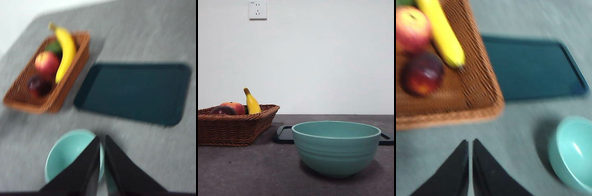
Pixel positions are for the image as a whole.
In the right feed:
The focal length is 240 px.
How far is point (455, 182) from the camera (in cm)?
8.2
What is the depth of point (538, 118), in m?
0.451
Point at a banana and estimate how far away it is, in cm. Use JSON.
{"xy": [435, 17], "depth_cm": 40.8}
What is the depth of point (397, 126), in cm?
28.0
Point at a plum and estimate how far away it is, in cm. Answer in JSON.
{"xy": [423, 74], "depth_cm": 32.5}
